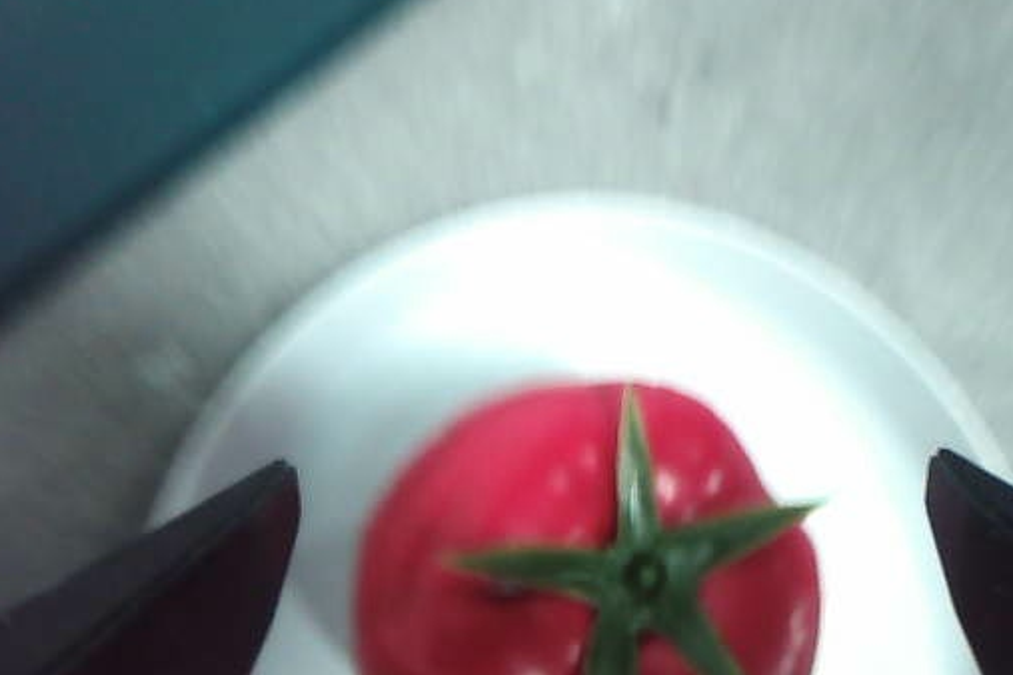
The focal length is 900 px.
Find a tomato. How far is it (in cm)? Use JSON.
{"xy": [576, 572], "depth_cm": 13.4}
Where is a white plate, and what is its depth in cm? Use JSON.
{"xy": [558, 286], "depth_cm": 22.6}
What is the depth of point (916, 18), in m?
0.301
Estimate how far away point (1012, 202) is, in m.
0.272
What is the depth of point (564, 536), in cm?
13.8
